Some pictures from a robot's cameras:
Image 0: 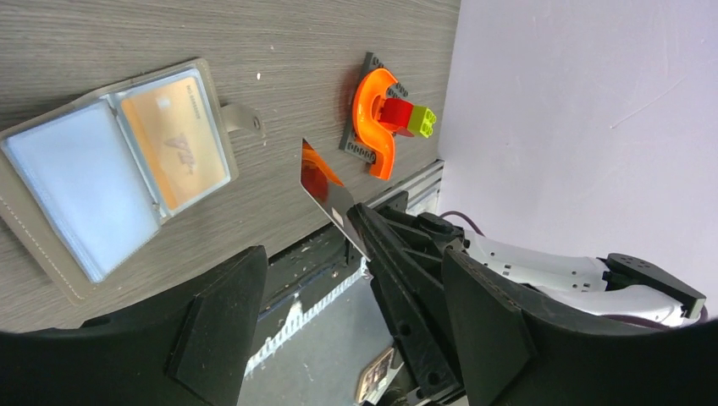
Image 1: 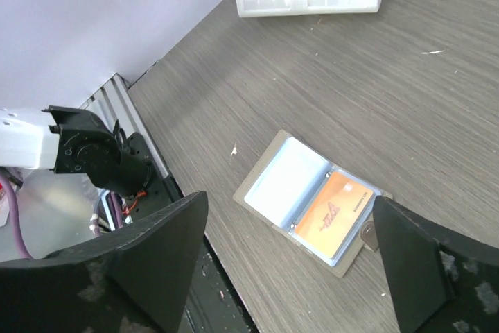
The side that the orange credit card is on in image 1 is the right.
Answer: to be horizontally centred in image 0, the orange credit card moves right.
